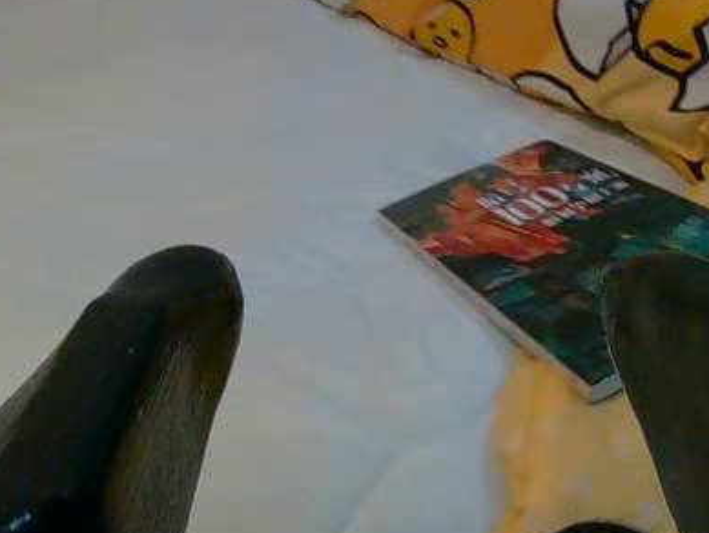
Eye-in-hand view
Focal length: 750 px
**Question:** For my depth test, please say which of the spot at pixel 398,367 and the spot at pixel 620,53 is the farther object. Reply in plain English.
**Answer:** The spot at pixel 620,53 sits farther back.

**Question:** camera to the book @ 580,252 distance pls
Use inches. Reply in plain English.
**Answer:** About 16.3 inches from the camera.

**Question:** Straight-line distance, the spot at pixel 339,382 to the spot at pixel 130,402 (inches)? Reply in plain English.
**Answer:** Estimated: 12.6 inches.

